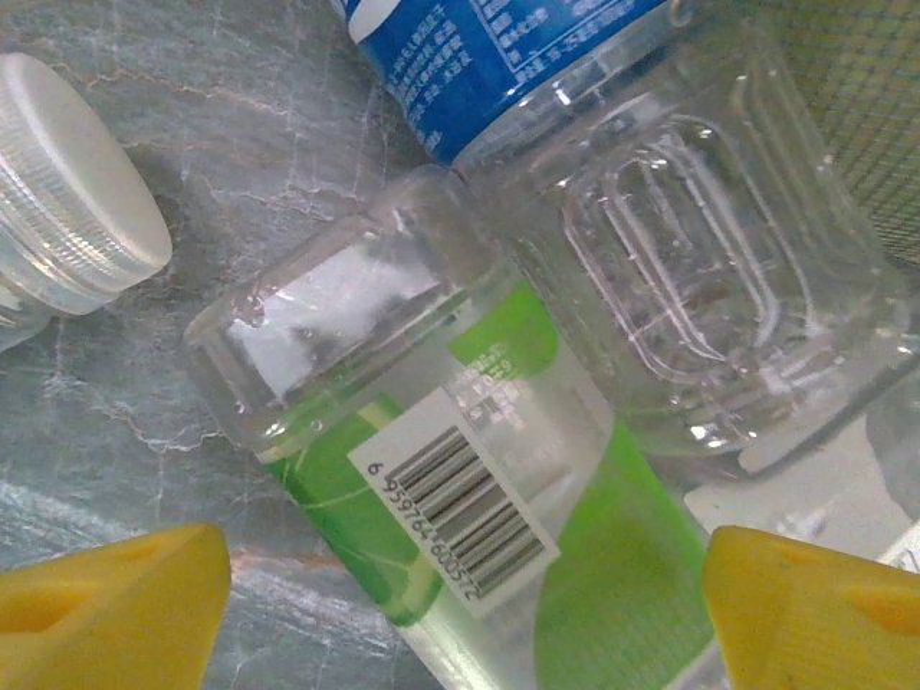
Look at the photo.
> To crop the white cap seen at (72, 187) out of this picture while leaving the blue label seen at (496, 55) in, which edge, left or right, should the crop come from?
left
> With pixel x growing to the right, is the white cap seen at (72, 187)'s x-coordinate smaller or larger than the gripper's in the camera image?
smaller
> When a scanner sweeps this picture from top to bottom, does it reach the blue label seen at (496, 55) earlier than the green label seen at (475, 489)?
yes
